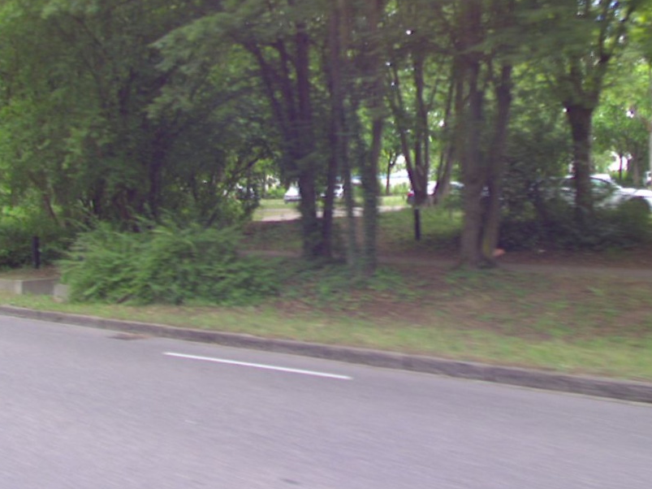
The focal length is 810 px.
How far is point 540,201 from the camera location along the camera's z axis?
19.3 m

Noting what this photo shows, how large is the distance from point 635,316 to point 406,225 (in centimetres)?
1329

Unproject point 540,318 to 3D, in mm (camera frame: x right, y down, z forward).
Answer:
(2874, 965, 11105)

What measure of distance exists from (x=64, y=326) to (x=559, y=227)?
40.5 ft

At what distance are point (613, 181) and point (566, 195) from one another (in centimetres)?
119

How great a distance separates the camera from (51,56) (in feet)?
48.4

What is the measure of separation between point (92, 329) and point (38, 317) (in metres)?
1.53

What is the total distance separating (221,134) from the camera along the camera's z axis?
17770mm

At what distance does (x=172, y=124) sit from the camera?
18718 mm

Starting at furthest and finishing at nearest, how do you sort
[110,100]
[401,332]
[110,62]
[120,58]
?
[110,100] → [110,62] → [120,58] → [401,332]

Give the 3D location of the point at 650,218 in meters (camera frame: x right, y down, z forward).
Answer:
(7.08, -0.56, 18.06)

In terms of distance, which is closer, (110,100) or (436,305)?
(436,305)

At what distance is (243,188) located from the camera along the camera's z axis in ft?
80.6

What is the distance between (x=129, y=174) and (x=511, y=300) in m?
8.30

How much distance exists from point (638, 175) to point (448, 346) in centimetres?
1047

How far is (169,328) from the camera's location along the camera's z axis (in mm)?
11540

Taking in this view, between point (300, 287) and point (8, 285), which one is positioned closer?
point (300, 287)

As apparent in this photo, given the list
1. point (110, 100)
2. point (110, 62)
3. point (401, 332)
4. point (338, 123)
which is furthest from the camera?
point (110, 100)

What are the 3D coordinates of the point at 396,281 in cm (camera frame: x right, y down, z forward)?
(115, 58, 1343)

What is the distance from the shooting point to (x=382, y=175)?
13442 mm

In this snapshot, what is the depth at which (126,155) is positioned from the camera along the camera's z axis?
657 inches

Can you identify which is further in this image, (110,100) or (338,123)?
(110,100)

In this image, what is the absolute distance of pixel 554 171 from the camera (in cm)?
1914
